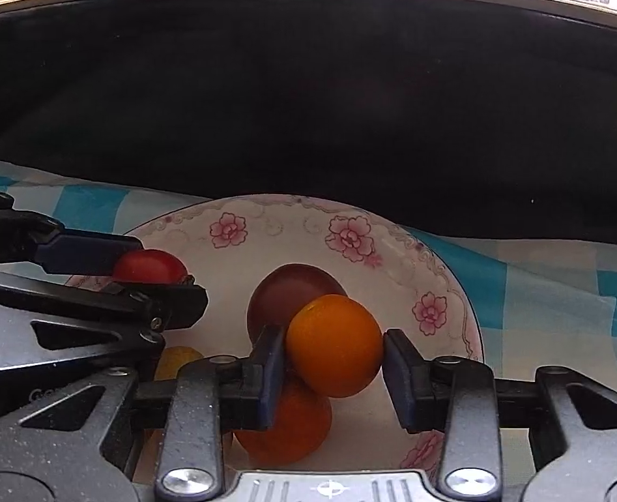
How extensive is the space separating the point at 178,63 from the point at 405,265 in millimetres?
149

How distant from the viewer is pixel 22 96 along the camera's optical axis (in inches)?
10.91

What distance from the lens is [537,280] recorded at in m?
0.209

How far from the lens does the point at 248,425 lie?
9.5cm

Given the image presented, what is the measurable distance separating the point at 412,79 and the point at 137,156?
171 mm

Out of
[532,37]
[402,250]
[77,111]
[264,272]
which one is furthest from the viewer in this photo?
[77,111]

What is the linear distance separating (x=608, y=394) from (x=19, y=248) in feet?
0.613

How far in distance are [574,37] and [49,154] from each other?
329mm

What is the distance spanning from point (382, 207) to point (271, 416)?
17.1 cm

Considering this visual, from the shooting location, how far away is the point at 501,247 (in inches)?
9.39

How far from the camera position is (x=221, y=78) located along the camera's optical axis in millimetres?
226

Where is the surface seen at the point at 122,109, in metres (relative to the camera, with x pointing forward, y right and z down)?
(0.258, -0.109, -0.080)

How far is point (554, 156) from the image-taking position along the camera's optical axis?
205 mm

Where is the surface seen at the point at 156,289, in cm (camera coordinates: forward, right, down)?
(17.2, -5.6, 1.4)

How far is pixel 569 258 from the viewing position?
0.731 feet

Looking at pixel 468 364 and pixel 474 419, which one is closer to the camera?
pixel 474 419

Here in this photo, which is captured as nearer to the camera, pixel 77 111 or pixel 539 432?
pixel 539 432

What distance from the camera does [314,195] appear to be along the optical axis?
25.8 centimetres

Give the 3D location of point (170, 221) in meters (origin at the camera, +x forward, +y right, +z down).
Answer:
(0.231, -0.068, -0.014)

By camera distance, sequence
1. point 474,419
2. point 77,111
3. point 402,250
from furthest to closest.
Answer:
point 77,111, point 402,250, point 474,419

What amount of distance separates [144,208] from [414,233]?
0.154m

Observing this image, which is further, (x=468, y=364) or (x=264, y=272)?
(x=264, y=272)

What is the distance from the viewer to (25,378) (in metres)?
0.088
